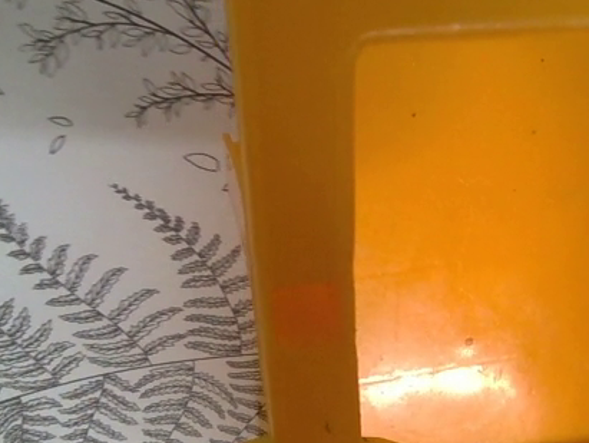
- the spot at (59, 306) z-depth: 145 mm
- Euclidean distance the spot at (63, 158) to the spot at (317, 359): 101 mm
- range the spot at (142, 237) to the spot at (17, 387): 55 mm
